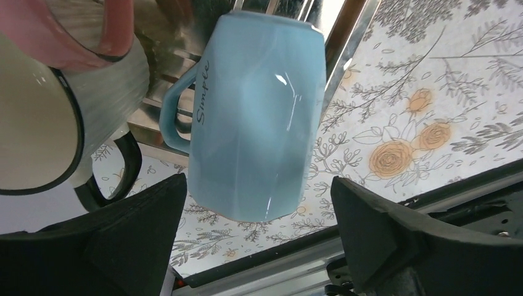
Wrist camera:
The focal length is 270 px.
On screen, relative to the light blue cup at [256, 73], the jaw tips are lower.
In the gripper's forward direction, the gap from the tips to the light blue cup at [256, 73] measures 1.1 inches.
